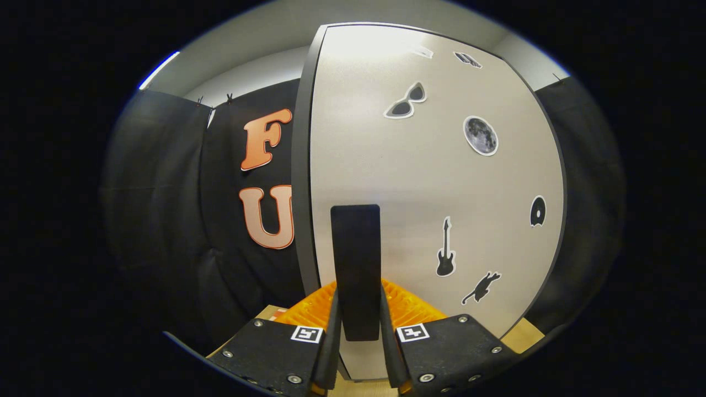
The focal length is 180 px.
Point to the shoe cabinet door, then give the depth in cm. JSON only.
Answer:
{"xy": [431, 182], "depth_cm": 16.0}

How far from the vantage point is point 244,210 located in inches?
21.96

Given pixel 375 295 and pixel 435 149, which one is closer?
pixel 375 295

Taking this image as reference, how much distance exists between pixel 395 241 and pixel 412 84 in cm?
19.9

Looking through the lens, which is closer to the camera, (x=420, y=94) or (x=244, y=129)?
(x=420, y=94)

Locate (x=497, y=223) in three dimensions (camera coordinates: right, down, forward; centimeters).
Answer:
(15.5, 2.3, 15.8)

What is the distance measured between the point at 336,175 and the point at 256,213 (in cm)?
51.8

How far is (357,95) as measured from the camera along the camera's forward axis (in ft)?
0.522

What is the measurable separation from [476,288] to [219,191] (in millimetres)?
807

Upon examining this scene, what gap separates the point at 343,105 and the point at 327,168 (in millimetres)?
81

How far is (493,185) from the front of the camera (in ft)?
0.513

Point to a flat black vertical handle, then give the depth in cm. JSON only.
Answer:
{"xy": [356, 248], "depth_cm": 11.5}

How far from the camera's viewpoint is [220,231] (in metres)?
0.562

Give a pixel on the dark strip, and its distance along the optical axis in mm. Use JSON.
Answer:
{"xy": [300, 176], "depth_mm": 165}

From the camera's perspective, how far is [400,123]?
0.159 metres

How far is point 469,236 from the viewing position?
0.160m

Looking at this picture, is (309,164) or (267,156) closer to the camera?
(309,164)

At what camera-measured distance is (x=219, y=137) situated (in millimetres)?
535

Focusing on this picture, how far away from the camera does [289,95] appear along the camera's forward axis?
1.700ft

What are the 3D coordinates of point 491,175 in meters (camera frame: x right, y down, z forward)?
(0.145, -0.039, 0.156)
